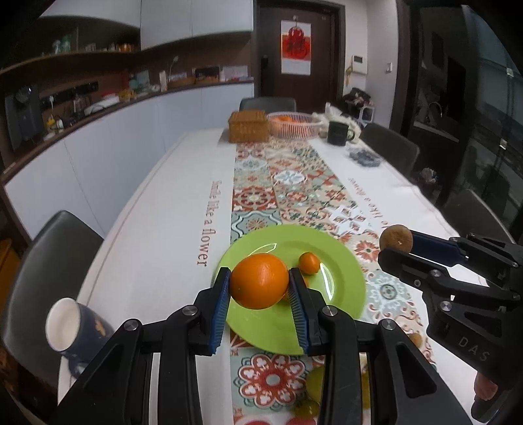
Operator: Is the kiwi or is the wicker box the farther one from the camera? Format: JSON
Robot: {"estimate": "wicker box"}
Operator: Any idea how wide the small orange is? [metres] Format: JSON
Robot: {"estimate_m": 0.032}
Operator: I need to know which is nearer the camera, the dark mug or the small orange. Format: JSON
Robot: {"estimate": "small orange"}
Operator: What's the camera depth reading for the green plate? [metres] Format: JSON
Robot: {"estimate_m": 0.296}
